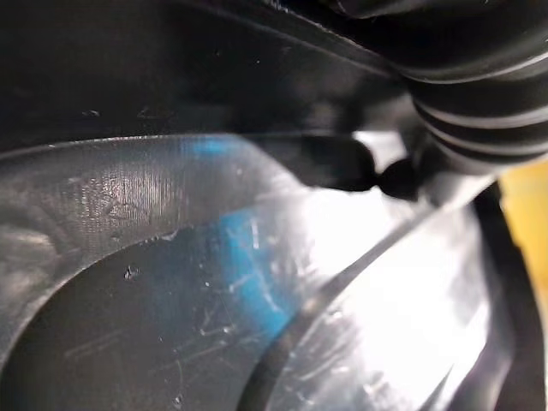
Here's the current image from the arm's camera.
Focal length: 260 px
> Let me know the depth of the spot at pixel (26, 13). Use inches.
1.4
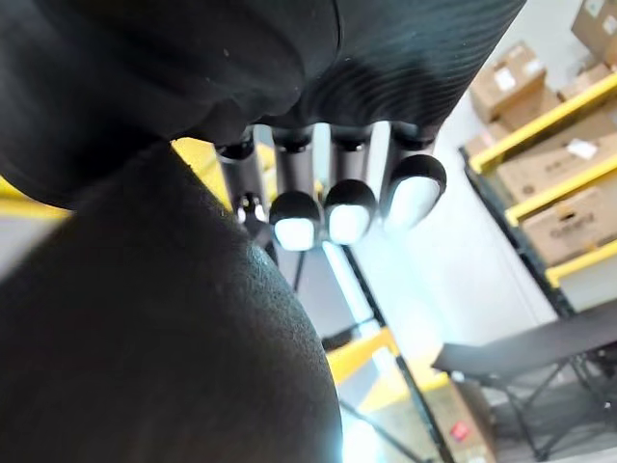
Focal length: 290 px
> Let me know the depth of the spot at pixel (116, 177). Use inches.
2.5
